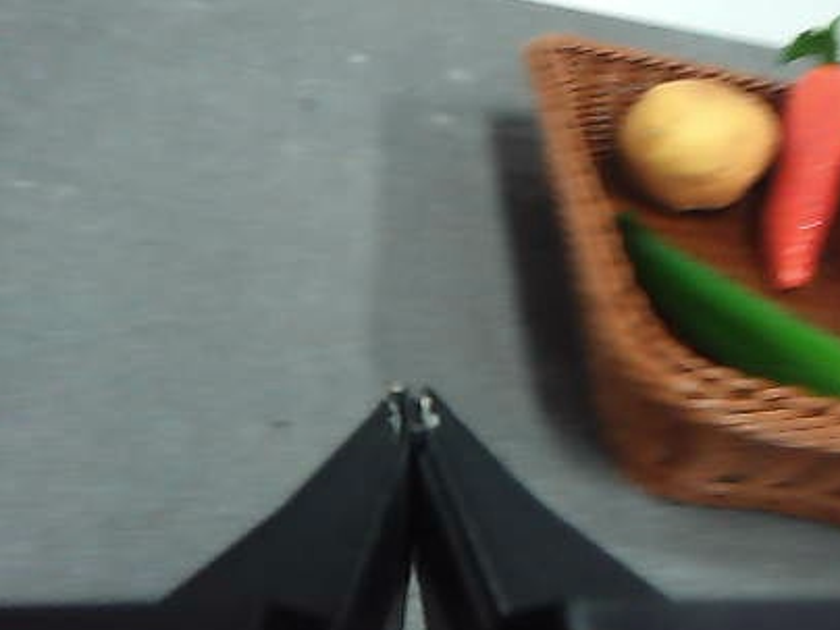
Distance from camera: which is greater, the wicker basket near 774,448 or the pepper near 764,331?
pepper
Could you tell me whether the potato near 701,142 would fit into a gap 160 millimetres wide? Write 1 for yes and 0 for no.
1
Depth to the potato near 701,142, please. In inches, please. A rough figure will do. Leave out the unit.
17
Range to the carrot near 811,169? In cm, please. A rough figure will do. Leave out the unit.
45
